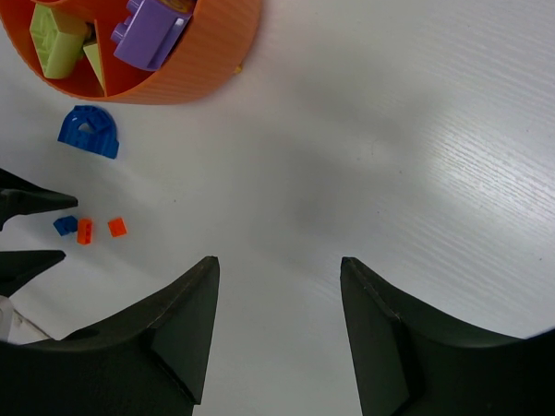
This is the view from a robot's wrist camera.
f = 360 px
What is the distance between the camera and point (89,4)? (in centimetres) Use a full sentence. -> From the lens, point (89,4) is about 18.5 cm away.
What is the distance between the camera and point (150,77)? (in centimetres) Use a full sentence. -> From the lens, point (150,77) is about 19.4 cm away.
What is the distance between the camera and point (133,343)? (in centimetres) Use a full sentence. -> From the lens, point (133,343) is about 6.7 cm away.
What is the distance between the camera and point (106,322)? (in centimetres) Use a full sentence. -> From the lens, point (106,322) is about 8.4 cm away.
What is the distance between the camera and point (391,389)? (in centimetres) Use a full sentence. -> From the lens, point (391,389) is about 8.0 cm away.
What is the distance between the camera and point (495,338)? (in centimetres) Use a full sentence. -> From the lens, point (495,338) is about 6.6 cm away.
